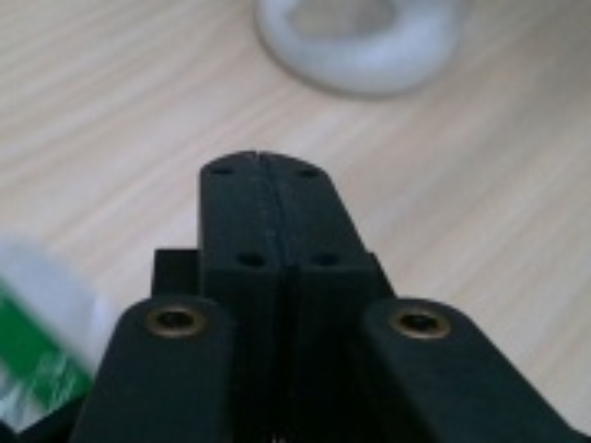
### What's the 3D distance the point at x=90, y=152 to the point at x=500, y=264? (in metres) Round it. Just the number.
0.14

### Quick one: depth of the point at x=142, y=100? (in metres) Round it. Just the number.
0.25

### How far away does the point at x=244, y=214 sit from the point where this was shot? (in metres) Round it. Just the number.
0.10

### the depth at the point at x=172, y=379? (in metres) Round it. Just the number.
0.07

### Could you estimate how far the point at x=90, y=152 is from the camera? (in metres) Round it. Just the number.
0.23

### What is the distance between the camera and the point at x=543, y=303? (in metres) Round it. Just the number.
0.23

